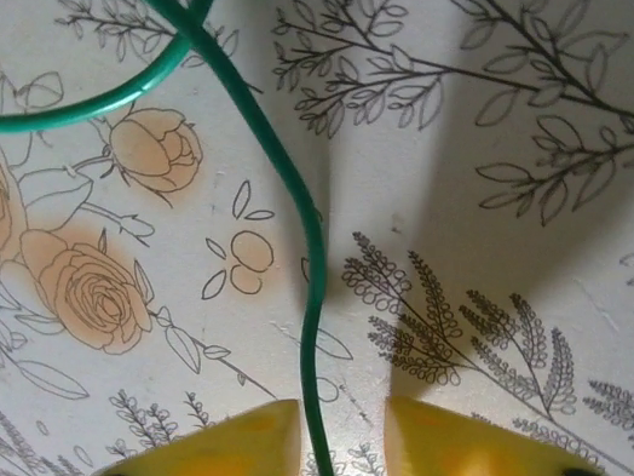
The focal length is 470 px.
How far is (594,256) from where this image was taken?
0.073 metres

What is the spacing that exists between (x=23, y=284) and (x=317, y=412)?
0.242 feet

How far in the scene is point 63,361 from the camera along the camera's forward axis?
116mm

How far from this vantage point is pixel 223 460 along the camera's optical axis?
2.82 inches

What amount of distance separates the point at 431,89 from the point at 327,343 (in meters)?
0.051

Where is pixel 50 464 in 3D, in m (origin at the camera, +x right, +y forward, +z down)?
(-0.073, 0.131, 0.062)

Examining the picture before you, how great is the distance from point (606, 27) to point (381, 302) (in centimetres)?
5.5

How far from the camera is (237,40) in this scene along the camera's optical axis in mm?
78

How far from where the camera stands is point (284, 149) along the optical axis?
0.082m

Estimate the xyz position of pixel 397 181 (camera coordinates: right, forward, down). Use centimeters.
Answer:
(1.3, 7.8, -0.9)

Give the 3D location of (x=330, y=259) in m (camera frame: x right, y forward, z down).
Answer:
(0.003, 0.086, 0.004)

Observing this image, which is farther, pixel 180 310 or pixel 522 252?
pixel 180 310

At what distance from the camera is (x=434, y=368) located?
8.8 cm

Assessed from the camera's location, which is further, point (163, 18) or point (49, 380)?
point (49, 380)

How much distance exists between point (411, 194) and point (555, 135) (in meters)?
0.023

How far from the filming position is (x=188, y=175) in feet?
0.292

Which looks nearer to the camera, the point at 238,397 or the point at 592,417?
the point at 592,417

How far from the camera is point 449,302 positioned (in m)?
0.083

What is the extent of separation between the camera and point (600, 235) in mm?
72

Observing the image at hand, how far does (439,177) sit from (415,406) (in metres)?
0.040

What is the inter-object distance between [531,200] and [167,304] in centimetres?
7.4
